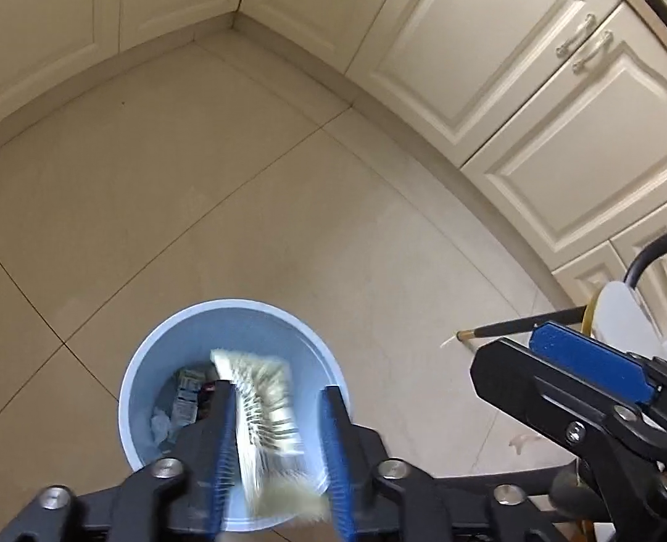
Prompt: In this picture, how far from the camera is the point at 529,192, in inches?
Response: ~37.4 inches.

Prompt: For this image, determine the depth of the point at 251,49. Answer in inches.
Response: ~41.8 inches.

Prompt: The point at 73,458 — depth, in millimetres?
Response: ~476 millimetres.

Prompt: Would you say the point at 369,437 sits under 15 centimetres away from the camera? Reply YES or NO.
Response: YES.

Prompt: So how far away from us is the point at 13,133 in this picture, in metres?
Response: ~0.607 metres.

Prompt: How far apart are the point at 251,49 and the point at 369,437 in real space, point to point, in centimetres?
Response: ~125.2 centimetres.

